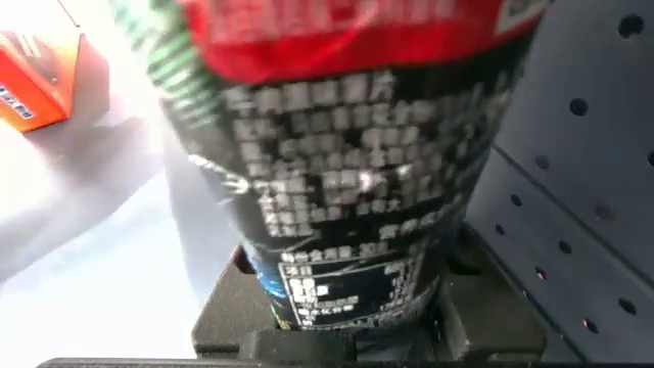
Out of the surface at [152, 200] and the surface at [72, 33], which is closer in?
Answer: The surface at [152, 200].
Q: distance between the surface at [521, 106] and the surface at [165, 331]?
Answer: Roughly 20.4 centimeters.
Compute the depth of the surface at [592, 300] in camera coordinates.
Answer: Roughly 12.4 centimeters.
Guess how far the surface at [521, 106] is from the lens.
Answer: Roughly 12.3 centimeters.
